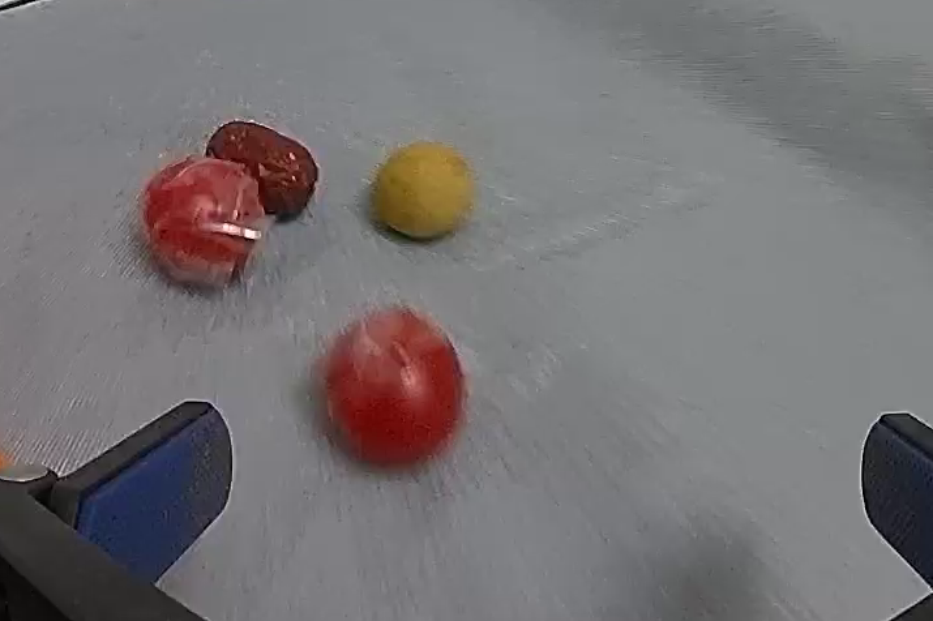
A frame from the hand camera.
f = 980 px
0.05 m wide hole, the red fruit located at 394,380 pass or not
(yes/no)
Yes.
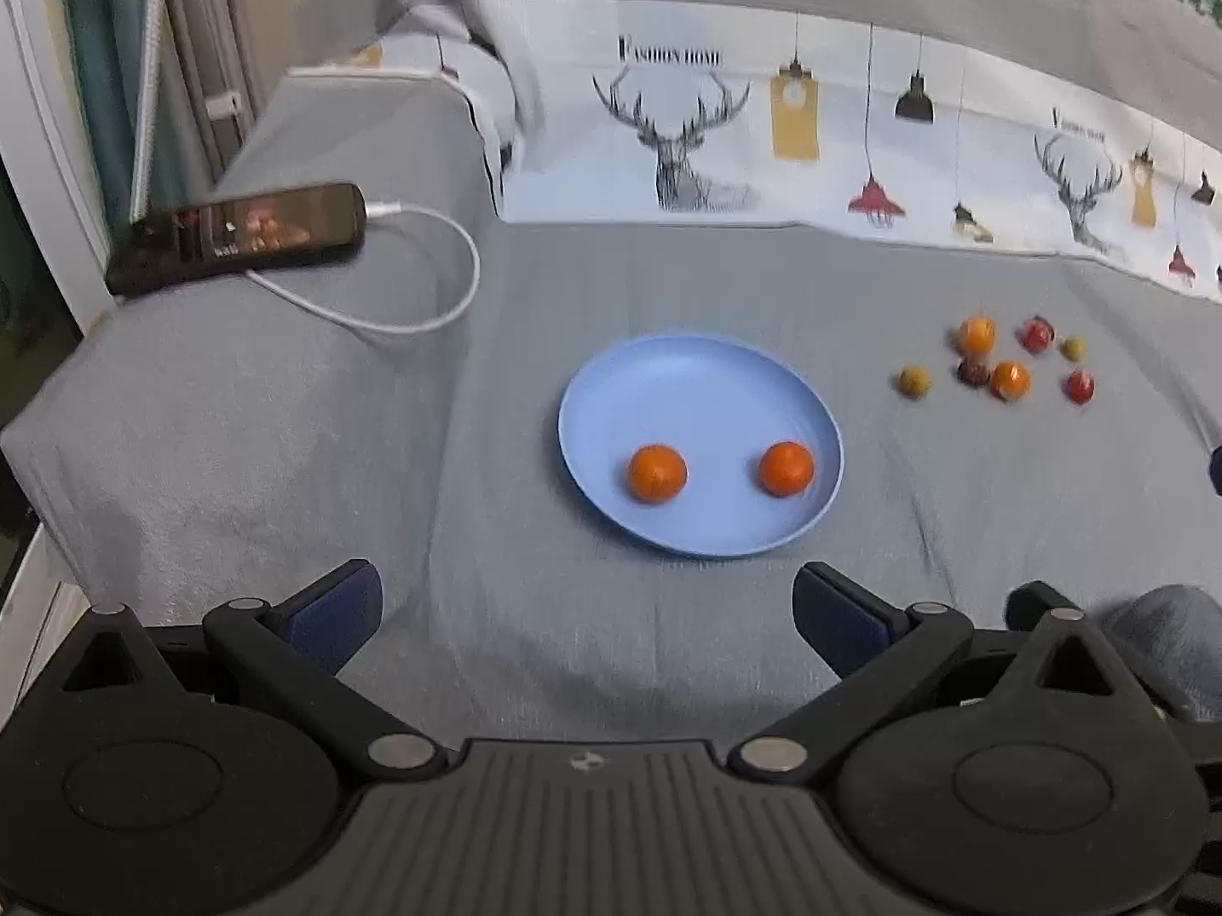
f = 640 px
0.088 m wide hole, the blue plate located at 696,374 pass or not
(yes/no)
No.
